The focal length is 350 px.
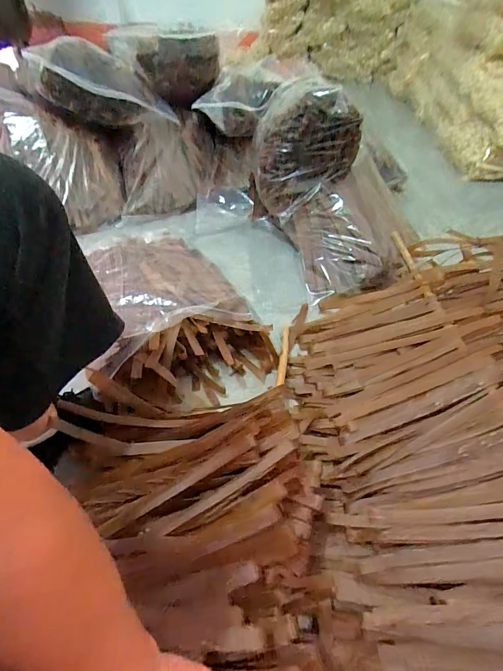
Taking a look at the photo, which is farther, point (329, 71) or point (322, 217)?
point (329, 71)

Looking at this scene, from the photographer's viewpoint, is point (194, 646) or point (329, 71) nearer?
point (194, 646)

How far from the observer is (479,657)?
0.39 meters

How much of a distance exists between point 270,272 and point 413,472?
64.0 cm

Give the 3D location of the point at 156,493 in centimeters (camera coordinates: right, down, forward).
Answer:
(-13.5, 22.4, 50.2)

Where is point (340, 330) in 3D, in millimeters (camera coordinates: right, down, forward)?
(198, -12, 787)

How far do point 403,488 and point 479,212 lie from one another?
3.657 ft

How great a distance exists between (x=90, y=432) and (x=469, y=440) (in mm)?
588

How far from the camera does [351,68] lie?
2269mm

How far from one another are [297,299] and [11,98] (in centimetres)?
103.5

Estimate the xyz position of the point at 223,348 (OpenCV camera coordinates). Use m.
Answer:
(-0.057, 0.027, 0.710)

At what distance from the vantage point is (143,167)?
1126mm

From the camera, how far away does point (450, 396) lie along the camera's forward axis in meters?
0.57

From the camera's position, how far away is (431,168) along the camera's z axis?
1.66 m

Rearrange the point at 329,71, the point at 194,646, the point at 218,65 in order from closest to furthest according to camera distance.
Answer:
the point at 194,646
the point at 218,65
the point at 329,71

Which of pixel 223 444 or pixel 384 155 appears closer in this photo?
pixel 223 444

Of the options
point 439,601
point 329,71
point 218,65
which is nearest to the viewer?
point 439,601

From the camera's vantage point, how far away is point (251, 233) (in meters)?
1.11

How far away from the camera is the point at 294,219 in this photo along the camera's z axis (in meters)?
1.00

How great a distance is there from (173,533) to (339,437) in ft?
0.98

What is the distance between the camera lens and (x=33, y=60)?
0.92 metres

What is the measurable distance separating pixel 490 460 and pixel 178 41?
1.29 meters

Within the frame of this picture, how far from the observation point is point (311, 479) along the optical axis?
1.620ft
